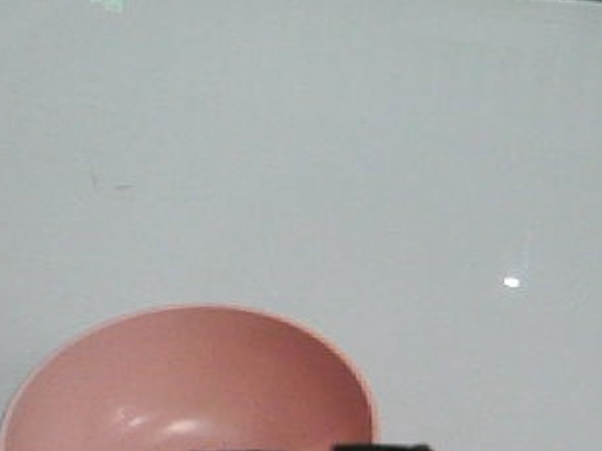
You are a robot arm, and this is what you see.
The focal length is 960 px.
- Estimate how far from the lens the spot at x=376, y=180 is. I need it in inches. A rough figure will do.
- around 23 in
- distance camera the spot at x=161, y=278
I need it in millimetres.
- around 506 mm
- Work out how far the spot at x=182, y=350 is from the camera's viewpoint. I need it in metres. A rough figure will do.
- around 0.39 m
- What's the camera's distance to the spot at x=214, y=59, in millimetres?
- around 736 mm
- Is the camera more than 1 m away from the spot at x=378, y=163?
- no
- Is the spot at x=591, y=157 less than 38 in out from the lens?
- yes
